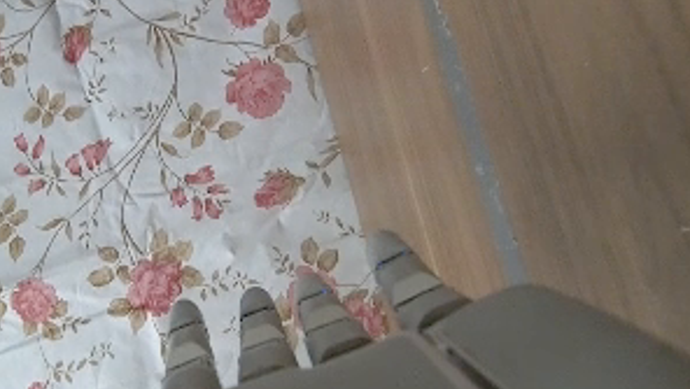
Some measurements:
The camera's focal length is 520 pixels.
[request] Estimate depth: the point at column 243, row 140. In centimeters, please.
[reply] 52.5 cm
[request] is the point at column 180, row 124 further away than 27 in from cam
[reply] No
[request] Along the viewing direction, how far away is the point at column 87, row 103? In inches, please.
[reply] 20.9 in
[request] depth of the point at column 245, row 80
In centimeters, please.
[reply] 54.0 cm
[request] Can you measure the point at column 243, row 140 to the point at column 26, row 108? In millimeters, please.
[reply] 254 mm
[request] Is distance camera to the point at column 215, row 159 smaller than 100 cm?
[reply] Yes
